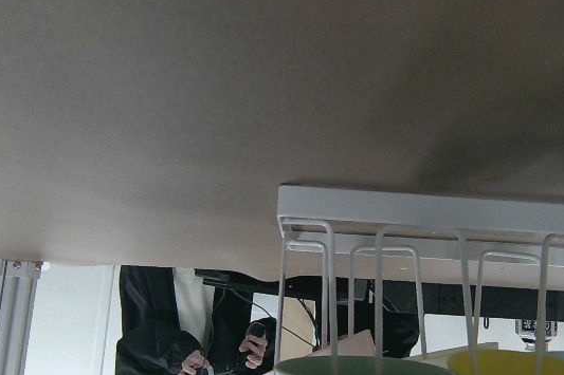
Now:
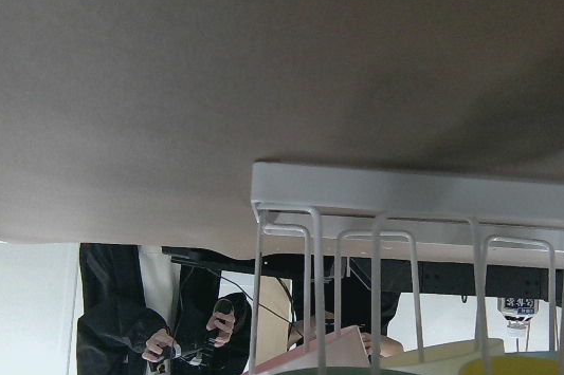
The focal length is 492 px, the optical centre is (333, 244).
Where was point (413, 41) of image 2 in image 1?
[385, 100]
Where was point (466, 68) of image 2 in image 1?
[425, 115]
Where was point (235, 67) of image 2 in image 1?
[268, 117]
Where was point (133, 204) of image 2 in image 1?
[178, 225]
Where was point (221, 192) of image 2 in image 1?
[253, 213]
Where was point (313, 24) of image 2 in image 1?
[319, 92]
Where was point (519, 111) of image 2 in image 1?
[472, 144]
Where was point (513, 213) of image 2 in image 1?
[490, 225]
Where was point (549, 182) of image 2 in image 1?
[520, 199]
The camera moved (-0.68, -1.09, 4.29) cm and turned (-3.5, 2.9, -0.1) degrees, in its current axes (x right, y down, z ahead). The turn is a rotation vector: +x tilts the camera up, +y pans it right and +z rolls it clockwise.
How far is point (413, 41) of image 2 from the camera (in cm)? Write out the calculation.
In image 1: (385, 100)
Lens distortion: small
With the camera's turn undone = (385, 100) rotated by (3.5, -2.9, 0.1) degrees = (361, 67)
Disparity in x = 361 - 413 = -52 px
Pixels from centre = 361 - 333 = 28 px
Depth = (focal length × move right - pixels from centre × move ahead) / disparity = (492 × (-0.68) - 28 × 4.29) / (-52) = (-334.56 - 120.12) / (-52) = -454.68 / (-52) = 8.7 cm
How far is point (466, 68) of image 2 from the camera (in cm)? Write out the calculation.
In image 1: (425, 115)
Lens distortion: small
With the camera's turn undone = (425, 115) rotated by (3.5, -2.9, 0.1) degrees = (401, 84)
Disparity in x = 401 - 466 = -65 px
Pixels from centre = 401 - 333 = 68 px
Depth = (focal length × move right - pixels from centre × move ahead) / disparity = (492 × (-0.68) - 68 × 4.29) / (-65) = (-334.56 - 291.72) / (-65) = -626.28 / (-65) = 9.6 cm
